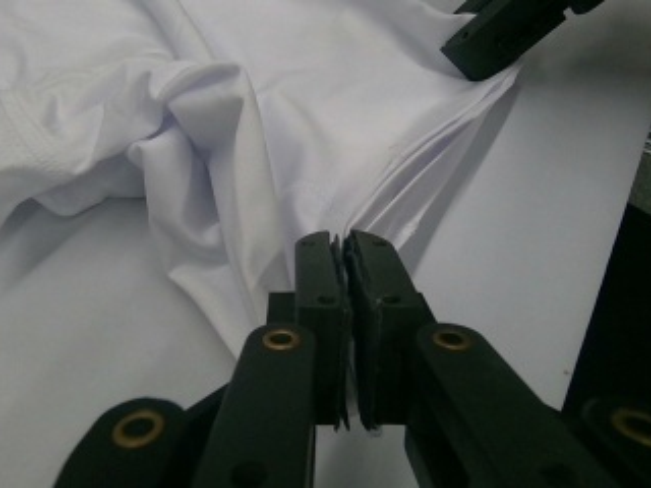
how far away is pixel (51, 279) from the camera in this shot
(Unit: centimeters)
Approximately 14 centimeters.
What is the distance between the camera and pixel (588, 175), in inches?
The camera is 7 inches from pixel (588, 175).
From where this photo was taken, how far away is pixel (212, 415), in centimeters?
It's 6 centimeters away.
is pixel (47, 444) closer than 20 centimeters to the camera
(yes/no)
yes
